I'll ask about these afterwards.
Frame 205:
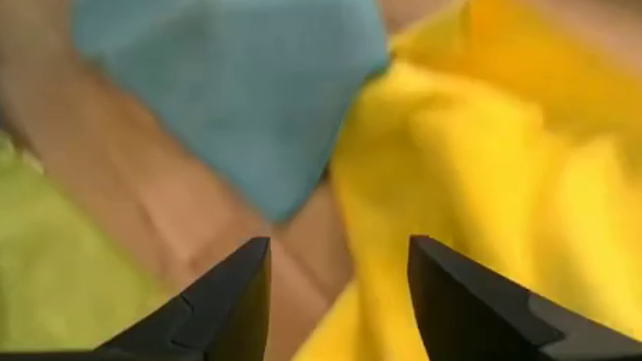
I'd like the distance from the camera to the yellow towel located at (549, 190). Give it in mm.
196 mm.
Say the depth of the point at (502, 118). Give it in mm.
213 mm.
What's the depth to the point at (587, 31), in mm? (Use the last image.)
232 mm.
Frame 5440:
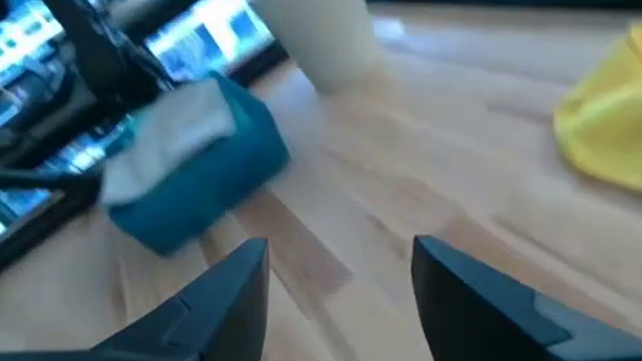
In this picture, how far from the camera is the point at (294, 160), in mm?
473 mm.
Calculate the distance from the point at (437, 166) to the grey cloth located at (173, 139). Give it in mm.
270 mm.
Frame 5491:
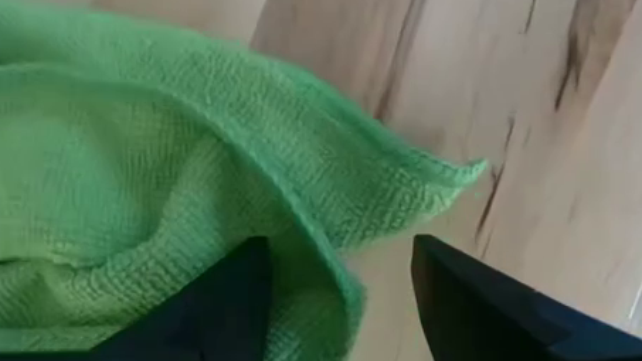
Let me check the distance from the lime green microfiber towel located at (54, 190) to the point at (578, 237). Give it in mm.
130 mm.
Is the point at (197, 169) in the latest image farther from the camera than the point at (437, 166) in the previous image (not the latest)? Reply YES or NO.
NO.
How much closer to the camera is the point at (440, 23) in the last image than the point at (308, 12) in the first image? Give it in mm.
135 mm.
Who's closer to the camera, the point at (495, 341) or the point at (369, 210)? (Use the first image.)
The point at (495, 341).
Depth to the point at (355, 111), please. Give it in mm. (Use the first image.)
232 mm.
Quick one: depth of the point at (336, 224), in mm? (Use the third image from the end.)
227 mm.
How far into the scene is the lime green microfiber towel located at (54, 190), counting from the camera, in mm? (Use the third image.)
108 mm.
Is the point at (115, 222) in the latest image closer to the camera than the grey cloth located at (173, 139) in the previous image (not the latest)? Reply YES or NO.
YES.
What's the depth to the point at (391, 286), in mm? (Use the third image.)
125 mm.
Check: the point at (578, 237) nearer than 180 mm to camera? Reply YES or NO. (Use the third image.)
YES.
